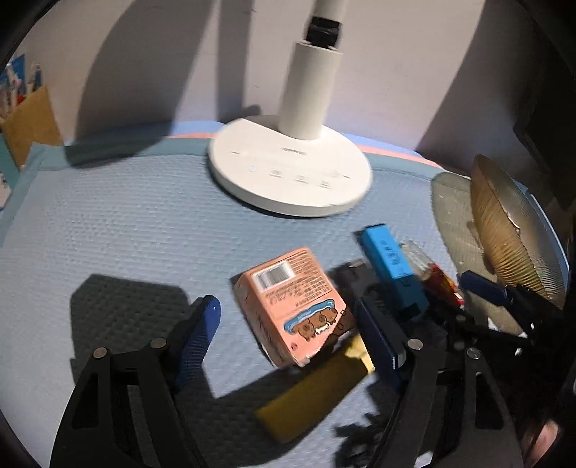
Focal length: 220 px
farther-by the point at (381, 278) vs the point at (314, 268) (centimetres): 2.3
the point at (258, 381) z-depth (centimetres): 10.1
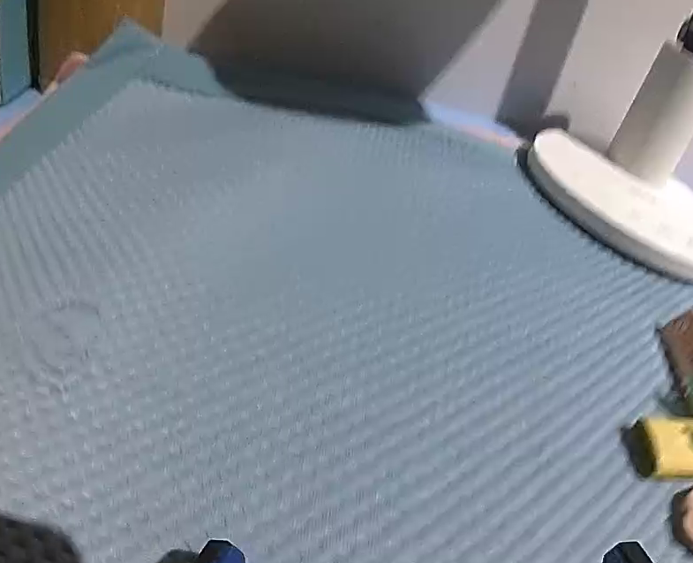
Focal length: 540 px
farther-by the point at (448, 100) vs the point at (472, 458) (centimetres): 25.1
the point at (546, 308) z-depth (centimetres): 22.3
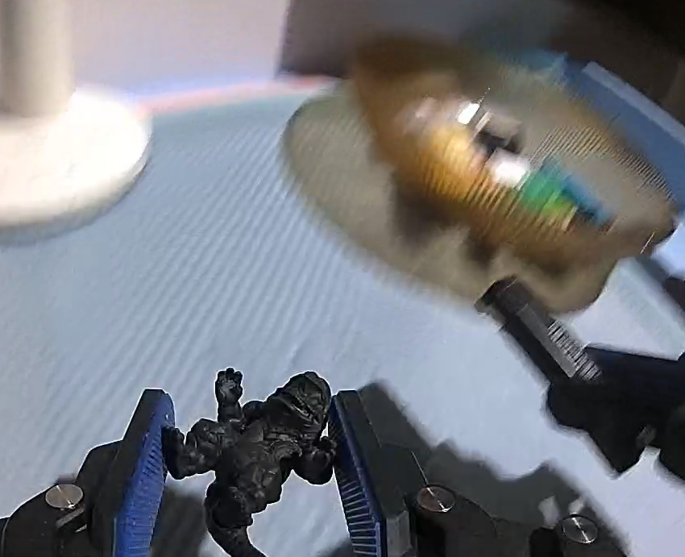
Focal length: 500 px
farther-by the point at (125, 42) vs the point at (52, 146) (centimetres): 8.1
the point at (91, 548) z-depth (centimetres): 6.4
